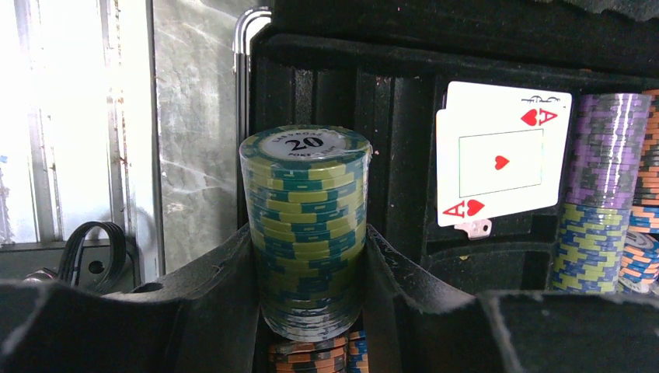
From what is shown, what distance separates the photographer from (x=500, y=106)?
0.601ft

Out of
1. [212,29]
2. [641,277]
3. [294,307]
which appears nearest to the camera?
[294,307]

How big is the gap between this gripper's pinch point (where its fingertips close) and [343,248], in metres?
0.045

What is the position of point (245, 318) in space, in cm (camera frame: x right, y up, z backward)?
(-2.7, -4.2, -10.7)

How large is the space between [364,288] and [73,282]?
131 millimetres

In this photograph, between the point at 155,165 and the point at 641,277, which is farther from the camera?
the point at 641,277

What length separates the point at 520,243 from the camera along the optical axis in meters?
0.217

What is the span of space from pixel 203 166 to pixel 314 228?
93 millimetres

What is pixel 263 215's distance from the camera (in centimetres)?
10.1

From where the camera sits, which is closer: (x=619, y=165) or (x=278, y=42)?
(x=278, y=42)

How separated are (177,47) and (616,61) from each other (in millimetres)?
236

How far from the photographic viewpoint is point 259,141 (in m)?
0.107

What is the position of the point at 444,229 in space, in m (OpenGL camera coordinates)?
(0.069, -0.024, -0.199)

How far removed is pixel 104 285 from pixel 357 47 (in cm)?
15.6

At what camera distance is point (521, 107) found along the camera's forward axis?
188 mm

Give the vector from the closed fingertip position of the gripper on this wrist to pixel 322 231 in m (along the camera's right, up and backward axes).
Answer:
(0.004, 0.005, 0.049)

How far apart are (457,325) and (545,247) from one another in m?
0.214

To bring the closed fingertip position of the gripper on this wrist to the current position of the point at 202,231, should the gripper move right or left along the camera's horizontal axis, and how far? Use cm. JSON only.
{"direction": "left", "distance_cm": 5.9}

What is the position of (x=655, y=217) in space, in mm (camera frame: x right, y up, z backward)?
(210, -18, -213)

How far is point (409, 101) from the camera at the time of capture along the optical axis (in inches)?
7.06

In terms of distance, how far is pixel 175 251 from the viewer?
6.65 inches

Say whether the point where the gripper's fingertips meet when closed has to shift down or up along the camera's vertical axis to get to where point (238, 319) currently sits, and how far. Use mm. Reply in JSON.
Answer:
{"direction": "down", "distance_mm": 21}

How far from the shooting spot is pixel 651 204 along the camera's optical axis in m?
0.213

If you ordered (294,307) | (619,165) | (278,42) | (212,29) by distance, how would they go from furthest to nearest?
1. (619,165)
2. (212,29)
3. (278,42)
4. (294,307)

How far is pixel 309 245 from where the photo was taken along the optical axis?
10.1 cm

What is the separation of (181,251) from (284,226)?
0.317 feet

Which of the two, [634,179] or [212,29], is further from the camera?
[634,179]
